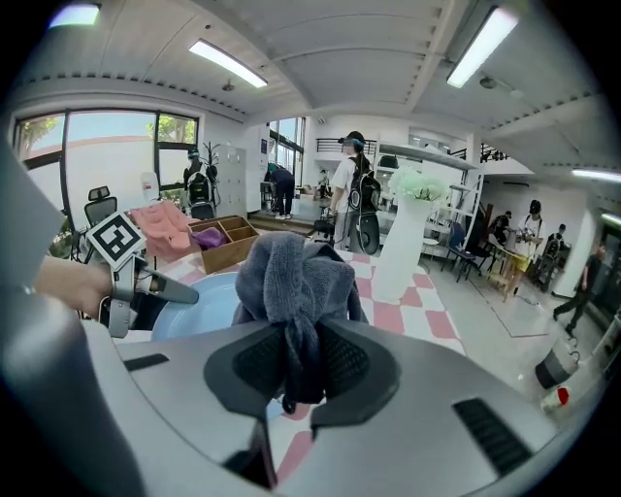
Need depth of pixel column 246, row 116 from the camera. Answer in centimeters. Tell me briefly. Pixel column 246, row 116 sits about 299.0 cm away.
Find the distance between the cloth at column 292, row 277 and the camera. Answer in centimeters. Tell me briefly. It's roughly 8.1 cm from the lens.
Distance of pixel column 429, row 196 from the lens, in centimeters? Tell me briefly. Depth: 22.1 cm.
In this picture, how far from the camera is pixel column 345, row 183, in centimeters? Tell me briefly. 133.9 cm, roughly.
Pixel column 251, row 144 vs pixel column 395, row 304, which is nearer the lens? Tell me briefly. Going with pixel column 395, row 304.
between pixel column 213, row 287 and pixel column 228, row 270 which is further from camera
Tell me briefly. I think pixel column 228, row 270.
